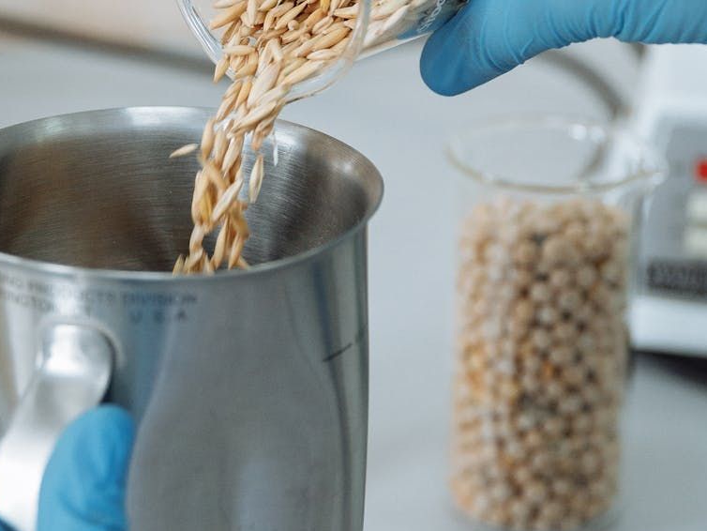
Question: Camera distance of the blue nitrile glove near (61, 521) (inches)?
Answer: Approx. 16.6 inches.

